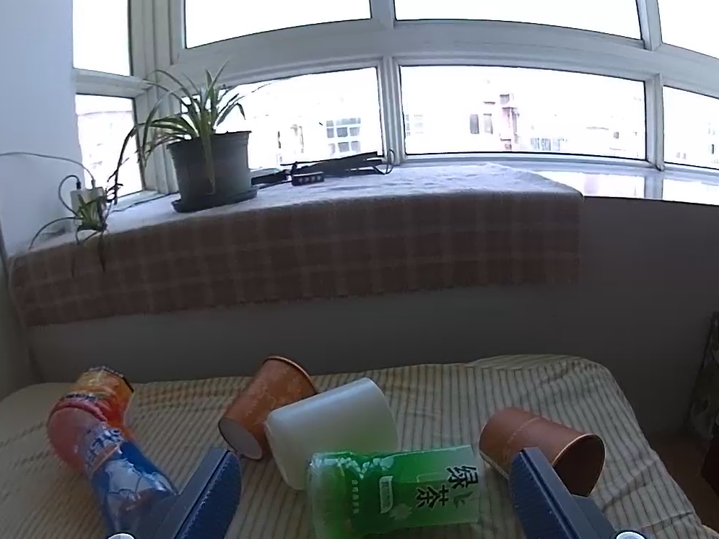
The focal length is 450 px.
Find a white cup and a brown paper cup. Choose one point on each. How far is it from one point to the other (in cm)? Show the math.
White cup: pixel (349, 418), depth ≈ 34.6 cm
Brown paper cup: pixel (510, 431), depth ≈ 32.3 cm
Difference across the image ≈ 12.3 cm
Depth difference = 34.6 - 32.3 = 2.3 cm
Distance = √(difference across the image² + depth difference²) = √(12.3² + 2.3²) = 12.5 cm
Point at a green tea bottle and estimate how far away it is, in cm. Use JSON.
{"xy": [357, 496], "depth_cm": 27.6}
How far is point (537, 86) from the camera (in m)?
1.162
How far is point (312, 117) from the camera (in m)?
1.226
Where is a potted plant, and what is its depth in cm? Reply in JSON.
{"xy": [209, 161], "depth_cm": 61.8}
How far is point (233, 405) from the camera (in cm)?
38.9
